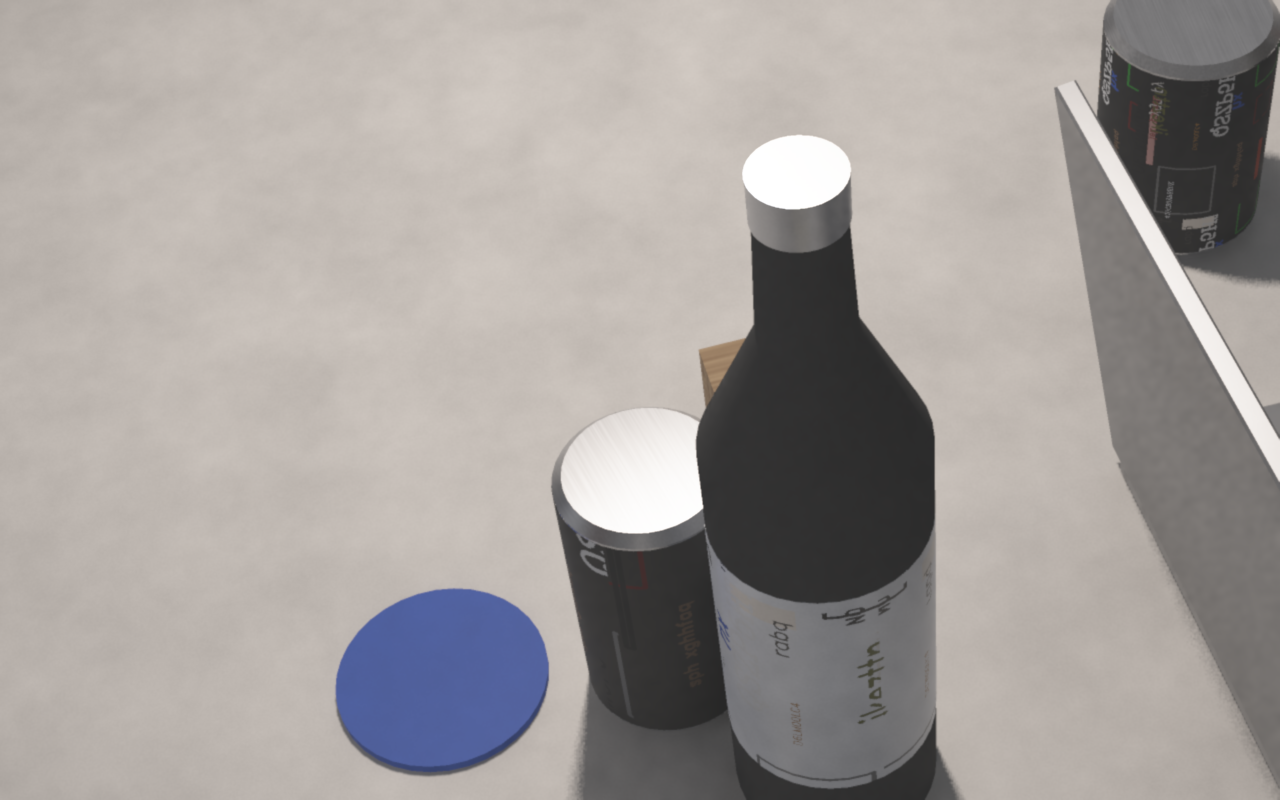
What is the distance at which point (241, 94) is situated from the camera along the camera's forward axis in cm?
114.6

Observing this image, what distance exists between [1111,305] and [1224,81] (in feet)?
0.547

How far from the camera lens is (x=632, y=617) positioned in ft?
2.634

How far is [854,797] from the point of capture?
79.6 cm

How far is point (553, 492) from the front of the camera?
2.599 ft

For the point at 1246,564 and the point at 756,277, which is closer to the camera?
the point at 756,277

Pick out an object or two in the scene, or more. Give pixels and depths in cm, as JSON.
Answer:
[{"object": "bottle", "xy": [819, 512], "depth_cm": 68.0}]

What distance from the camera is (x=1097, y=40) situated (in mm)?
1107

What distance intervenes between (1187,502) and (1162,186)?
218 millimetres

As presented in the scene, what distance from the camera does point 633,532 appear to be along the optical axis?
0.772 meters

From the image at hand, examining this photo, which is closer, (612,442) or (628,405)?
(612,442)

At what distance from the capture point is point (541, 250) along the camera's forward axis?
104.7 cm

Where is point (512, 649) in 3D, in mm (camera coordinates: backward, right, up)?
(-890, -51, -100)

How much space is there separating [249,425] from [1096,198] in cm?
40.9

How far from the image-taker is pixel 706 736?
0.858m

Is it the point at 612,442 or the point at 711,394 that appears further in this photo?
the point at 711,394

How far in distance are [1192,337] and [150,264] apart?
55.7 centimetres

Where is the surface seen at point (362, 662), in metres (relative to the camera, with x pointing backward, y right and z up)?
(-0.893, -0.111, -0.105)
